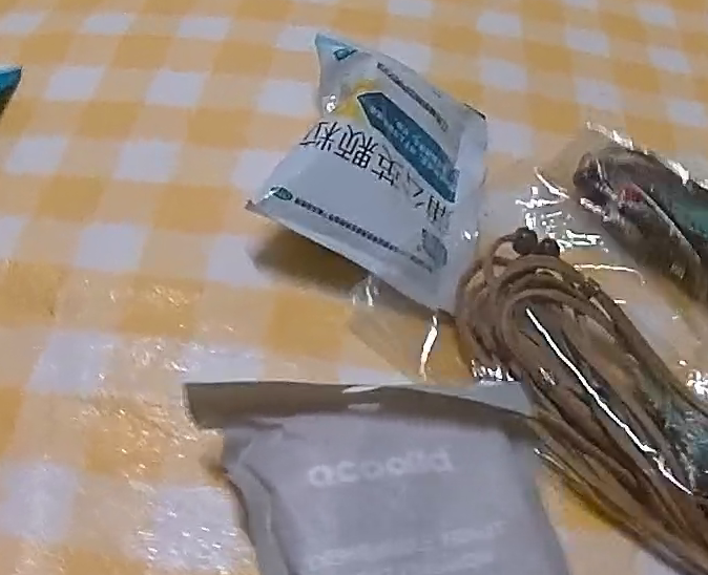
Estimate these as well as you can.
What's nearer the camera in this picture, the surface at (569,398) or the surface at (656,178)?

the surface at (569,398)

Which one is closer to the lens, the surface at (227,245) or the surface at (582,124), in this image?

the surface at (227,245)

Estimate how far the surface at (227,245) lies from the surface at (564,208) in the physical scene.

0.108 m

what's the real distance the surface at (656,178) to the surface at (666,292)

0.044 m

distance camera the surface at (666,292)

0.229 m

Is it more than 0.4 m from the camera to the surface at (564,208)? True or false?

false

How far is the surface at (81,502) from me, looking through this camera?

0.167 m

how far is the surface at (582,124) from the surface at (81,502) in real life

0.215 m

